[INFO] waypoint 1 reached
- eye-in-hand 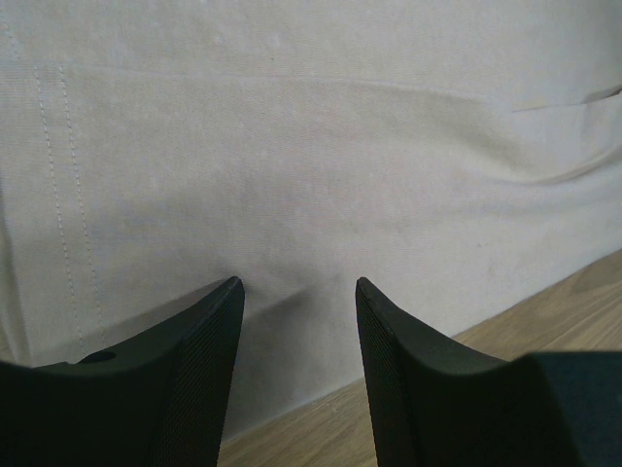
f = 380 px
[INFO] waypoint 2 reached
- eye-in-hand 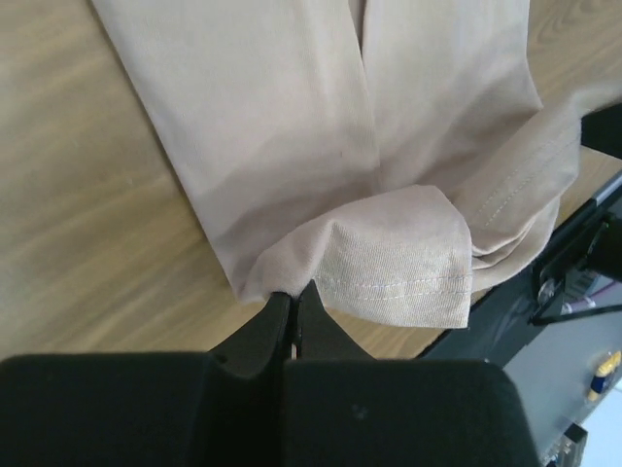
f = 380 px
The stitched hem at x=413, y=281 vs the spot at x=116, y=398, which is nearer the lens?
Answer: The spot at x=116, y=398
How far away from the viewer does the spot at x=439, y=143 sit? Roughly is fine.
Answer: 0.23 m
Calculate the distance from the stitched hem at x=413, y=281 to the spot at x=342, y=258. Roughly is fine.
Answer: 0.03 m
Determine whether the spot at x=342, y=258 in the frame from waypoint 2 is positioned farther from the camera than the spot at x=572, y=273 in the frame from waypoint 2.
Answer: No
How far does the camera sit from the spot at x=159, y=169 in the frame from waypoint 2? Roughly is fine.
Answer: 0.15 m
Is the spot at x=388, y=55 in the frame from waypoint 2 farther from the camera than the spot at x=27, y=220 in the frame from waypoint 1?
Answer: Yes
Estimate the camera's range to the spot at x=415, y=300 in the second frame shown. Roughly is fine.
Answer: 0.15 m
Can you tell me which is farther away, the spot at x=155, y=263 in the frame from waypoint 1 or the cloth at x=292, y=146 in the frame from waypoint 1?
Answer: The cloth at x=292, y=146 in the frame from waypoint 1
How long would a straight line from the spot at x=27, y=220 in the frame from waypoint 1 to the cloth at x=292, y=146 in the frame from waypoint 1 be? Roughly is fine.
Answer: 0.10 m
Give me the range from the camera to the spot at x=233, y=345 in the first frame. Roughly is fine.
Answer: 0.13 m
